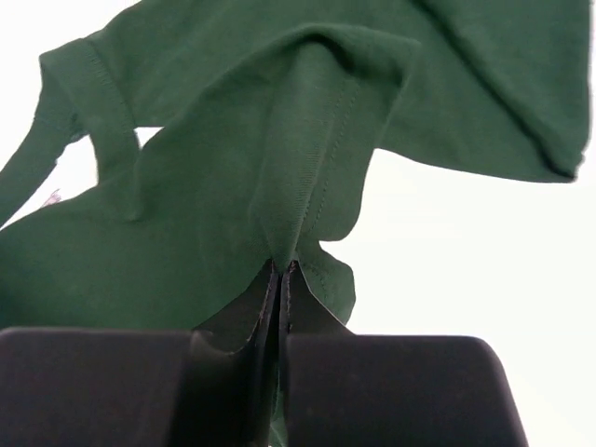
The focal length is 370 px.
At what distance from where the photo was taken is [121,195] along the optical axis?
21.1cm

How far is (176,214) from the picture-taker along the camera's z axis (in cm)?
21.5

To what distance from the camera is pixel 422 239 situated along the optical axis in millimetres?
218

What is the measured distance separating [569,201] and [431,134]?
3.70 inches

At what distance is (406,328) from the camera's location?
22.3 cm

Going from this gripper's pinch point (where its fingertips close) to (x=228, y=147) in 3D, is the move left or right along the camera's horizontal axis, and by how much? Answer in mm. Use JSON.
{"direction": "left", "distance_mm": 33}

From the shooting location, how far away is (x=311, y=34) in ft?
0.637

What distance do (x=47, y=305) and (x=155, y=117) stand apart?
13.1 cm

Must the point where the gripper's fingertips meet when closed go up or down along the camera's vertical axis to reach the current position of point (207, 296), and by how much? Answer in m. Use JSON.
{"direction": "down", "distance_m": 0.024}

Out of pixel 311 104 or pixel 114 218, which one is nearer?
pixel 311 104

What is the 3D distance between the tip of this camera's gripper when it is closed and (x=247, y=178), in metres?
0.074

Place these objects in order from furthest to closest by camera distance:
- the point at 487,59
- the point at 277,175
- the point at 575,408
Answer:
the point at 575,408 → the point at 487,59 → the point at 277,175

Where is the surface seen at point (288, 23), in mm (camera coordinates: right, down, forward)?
(-6, -117, 207)

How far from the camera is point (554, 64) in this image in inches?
8.25

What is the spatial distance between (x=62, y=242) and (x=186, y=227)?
0.246ft

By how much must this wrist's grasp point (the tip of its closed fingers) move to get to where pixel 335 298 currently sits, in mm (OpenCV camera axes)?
(28, 24, 64)

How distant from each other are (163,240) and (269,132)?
9.0cm

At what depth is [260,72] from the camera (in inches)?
7.80

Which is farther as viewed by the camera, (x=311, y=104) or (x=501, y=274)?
(x=501, y=274)

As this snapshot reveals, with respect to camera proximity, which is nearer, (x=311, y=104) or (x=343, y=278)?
(x=311, y=104)

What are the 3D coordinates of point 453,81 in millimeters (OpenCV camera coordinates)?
(91, -86, 211)

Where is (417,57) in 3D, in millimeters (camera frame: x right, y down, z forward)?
(68, -98, 206)

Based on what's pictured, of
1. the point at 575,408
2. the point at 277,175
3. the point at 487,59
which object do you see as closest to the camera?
the point at 277,175

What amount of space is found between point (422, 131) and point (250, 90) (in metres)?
0.101

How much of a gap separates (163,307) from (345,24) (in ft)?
0.642

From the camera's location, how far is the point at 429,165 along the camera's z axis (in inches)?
8.45

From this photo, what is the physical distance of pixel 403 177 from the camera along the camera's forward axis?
21.5 cm
